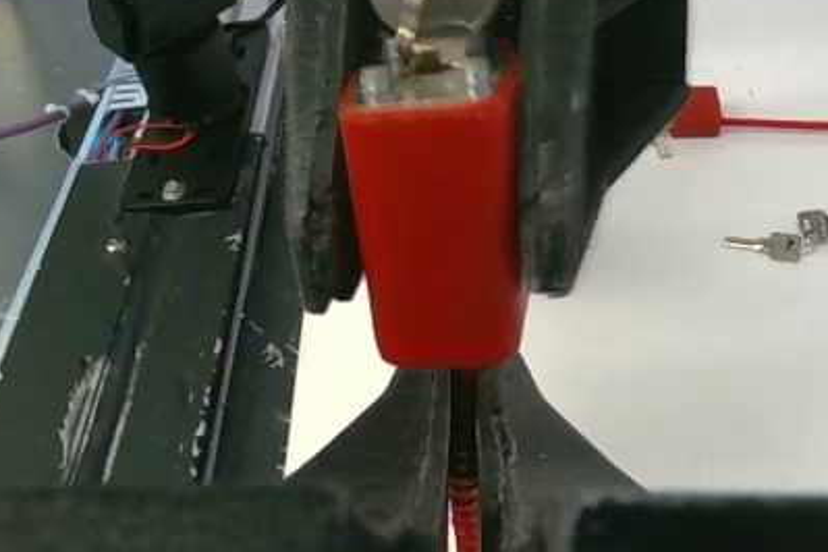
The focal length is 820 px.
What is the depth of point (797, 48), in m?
0.571
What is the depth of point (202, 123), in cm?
54.4
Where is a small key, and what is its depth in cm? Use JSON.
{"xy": [781, 245], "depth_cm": 44.7}
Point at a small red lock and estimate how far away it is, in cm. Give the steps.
Pixel: (430, 162)
Edge pixels: (355, 217), (514, 212)
Size in the image = sqrt((514 - 355)^2 + (217 - 212)^2) = 159 px
Real size: about 1.6 cm
Depth = focal length * real size / size in the image = 820 * 1.6 / 159 = 8.3 cm
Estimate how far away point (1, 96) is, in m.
0.601
